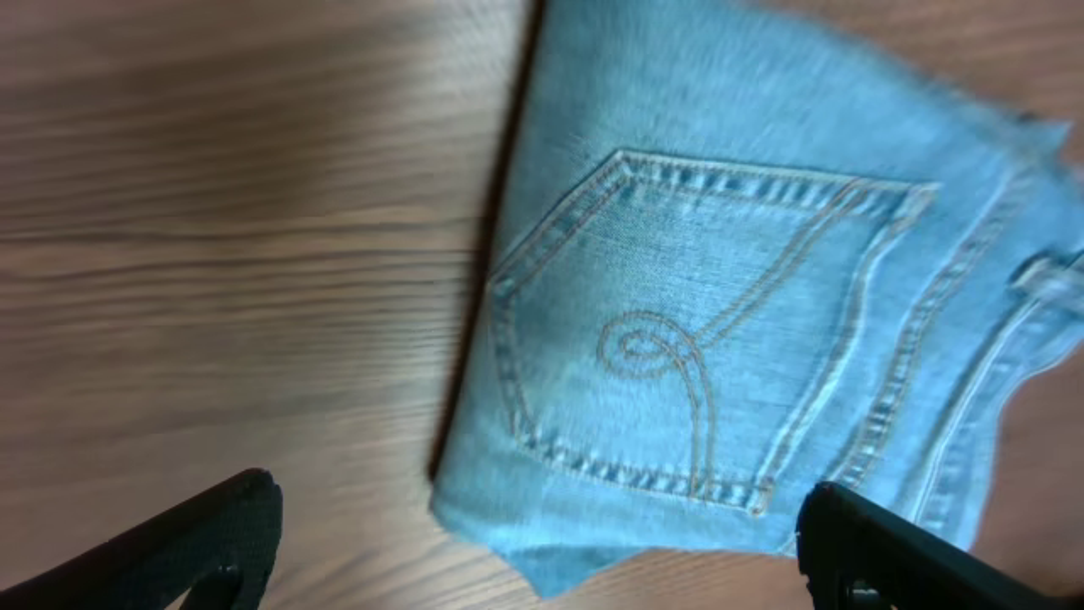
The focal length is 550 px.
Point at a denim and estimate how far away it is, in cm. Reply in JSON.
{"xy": [785, 287], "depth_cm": 19.5}
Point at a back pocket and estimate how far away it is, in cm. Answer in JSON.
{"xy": [680, 288], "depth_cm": 18.5}
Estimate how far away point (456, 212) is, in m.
0.206
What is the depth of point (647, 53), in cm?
15.8
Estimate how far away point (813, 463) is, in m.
0.233
